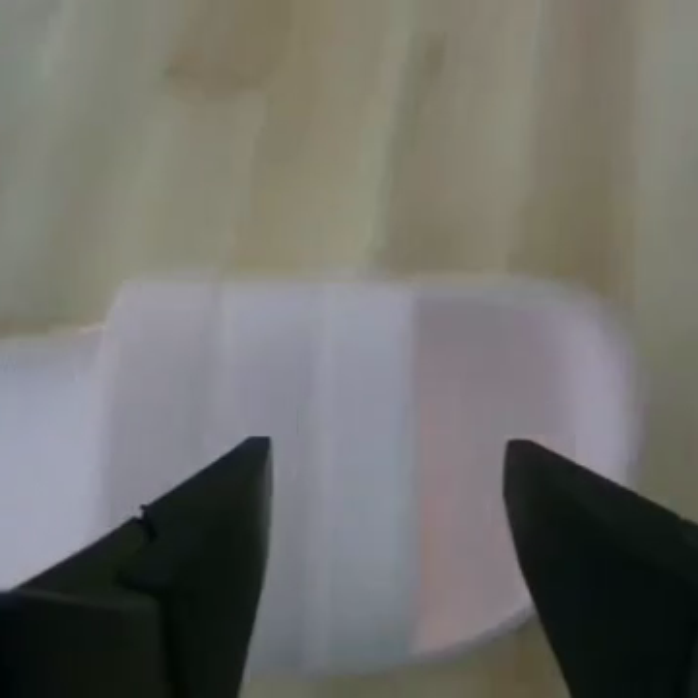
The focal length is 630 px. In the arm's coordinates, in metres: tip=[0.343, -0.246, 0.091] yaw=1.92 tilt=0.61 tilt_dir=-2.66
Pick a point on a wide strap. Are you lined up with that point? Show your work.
Wide strap: pixel (348, 437)
Where the gripper would land, going straight down: (392, 476)
Offset right in the picture ≈ -0.011 m
Offset up in the picture ≈ 0.009 m
Picture right, in the arm's axes = (cos(yaw), sin(yaw)) = (cos(1.92), sin(1.92)) = (-0.342, 0.940)
Picture up, in the arm's axes = (-sin(yaw), cos(yaw)) = (-0.940, -0.342)
Move = offset right × picture right + offset up × picture up = -0.011 × (-0.342, 0.940) + 0.009 × (-0.940, -0.342) = (-0.005, -0.013) m
Target = tip + move = (0.343, -0.246) + (-0.005, -0.013) = (0.338, -0.259) m
Distance to move = √((-0.005)² + (-0.013)²) = 0.014 m
Lined up (within 0.02 m)? 0.014 < 0.02, so yes
